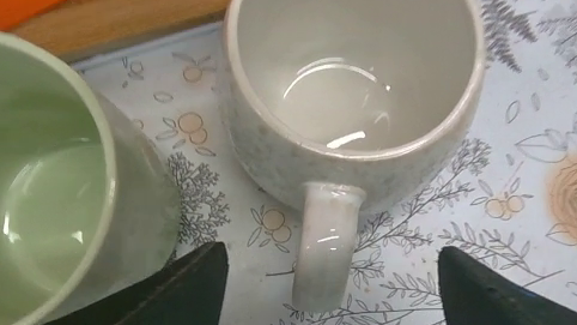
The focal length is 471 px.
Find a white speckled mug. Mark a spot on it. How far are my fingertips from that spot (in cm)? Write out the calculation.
Where the fingertips would meet: at (330, 256), depth: about 14.9 cm
White speckled mug: at (351, 51), depth: about 19.7 cm
Forward = object depth - fingertip depth = 19.7 - 14.9 = 4.8 cm
Right of the fingertips: about 0.8 cm
Down from the fingertips: about -8.0 cm
Straight-line distance = sqrt(forward^2 + right^2 + down^2) = sqrt(4.8^2 + 0.8^2 + (-8.0)^2) = 9.4 cm
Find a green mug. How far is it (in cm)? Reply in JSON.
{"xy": [28, 209], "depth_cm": 20.8}
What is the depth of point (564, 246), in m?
0.223
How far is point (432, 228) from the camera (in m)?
0.220
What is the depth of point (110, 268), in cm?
13.7
